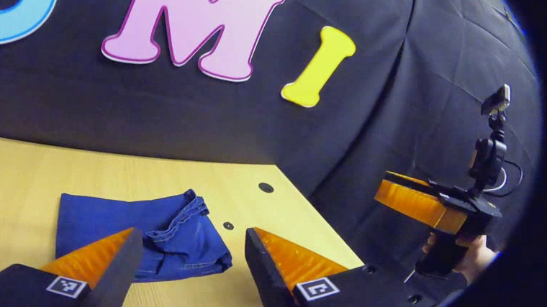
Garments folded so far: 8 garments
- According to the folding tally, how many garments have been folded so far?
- So far, 8 garments have been folded.
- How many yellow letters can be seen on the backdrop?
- One yellow letter
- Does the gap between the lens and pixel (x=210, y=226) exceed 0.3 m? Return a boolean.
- true
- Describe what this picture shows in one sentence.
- A folded dark blue garment lies on a light wooden table between two orange-and-black gripper fingers, with colourful letters on a black curtain behind and a hand holding another gripper device on the right.
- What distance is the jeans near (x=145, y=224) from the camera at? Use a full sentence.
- The depth of the jeans near (x=145, y=224) is 0.389 m.
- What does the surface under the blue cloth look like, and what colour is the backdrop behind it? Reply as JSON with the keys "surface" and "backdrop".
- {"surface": "light wood", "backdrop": "black"}
